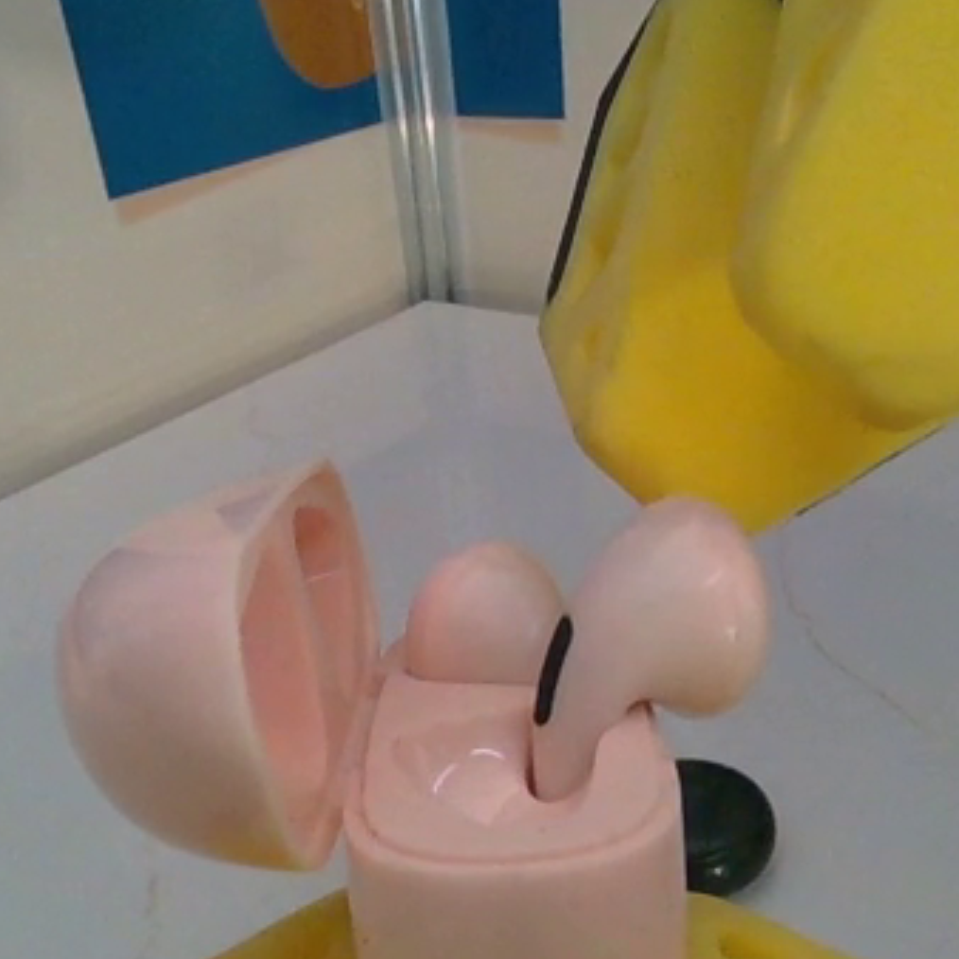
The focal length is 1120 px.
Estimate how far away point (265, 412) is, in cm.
68.8
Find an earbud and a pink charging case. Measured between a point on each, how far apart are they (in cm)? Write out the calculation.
Earbud: at (665, 625), depth ≈ 7.2 cm
Pink charging case: at (242, 716), depth ≈ 6.1 cm
Gap across the image ≈ 2.5 cm
Depth gap = 7.2 - 6.1 = 1.1 cm
Distance = √(gap across the image² + depth gap²) = √(2.5² + 1.1²) = 2.7 cm
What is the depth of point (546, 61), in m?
0.778
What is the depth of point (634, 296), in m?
0.093
